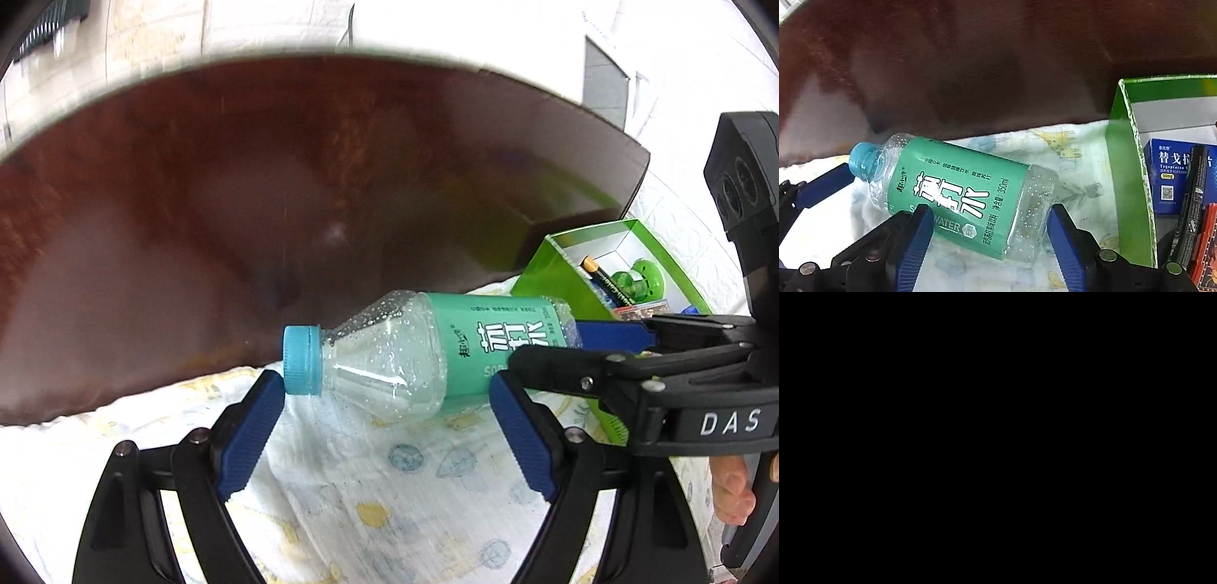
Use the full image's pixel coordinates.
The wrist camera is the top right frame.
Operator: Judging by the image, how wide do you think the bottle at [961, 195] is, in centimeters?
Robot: 4.6
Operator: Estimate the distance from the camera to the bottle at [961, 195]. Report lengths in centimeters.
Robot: 11.3
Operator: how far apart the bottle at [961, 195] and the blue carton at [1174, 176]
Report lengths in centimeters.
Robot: 13.9
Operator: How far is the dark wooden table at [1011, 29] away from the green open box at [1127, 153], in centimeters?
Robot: 8.7
